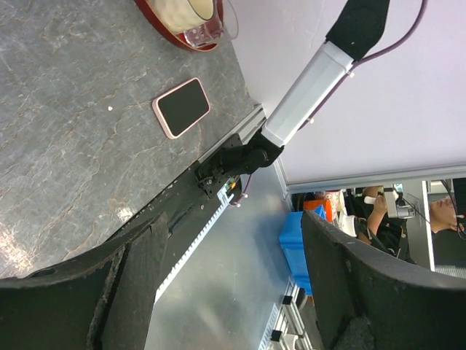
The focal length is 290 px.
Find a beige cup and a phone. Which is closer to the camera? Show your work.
Beige cup: at (180, 14), depth: about 47.3 cm
Phone: at (185, 105), depth: about 53.8 cm
Comparison: 47.3 < 53.8
Closer: beige cup
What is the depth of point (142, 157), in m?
0.447
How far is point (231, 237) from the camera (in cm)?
63.5
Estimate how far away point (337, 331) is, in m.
0.094
